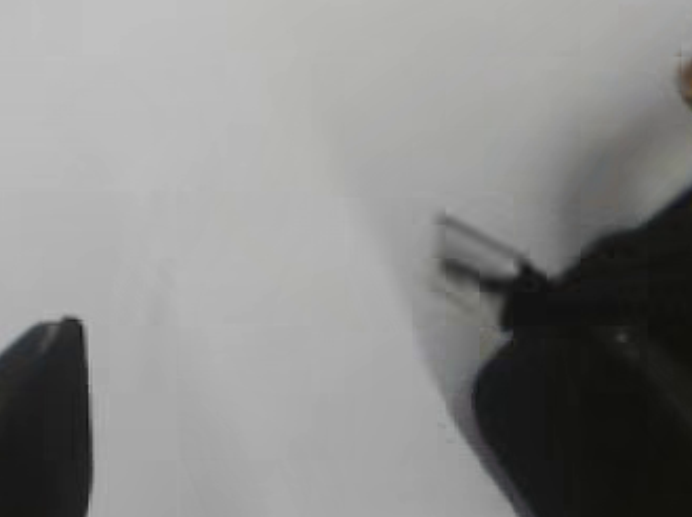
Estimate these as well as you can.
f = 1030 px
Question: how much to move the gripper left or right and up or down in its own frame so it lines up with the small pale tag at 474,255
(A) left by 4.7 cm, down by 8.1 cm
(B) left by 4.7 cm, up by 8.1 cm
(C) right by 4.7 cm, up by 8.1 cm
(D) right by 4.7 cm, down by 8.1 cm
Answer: D

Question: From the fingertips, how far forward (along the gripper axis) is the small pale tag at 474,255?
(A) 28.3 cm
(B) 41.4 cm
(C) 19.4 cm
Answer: C

